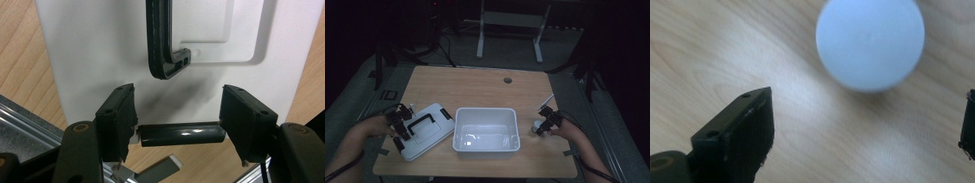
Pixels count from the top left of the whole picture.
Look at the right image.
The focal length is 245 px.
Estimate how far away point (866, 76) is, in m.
0.09
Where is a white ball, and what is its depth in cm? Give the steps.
Location: (870, 35)
Edges: (816, 35), (924, 35)
Size in pixels = 924 - 816 = 108 px
Actual size ≈ 4.0 cm
Distance from the camera = focal length · actual size / size in pixels = 245 · 4.0 / 108 = 9.1 cm
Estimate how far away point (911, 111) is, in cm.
15.3
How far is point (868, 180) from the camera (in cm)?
16.6
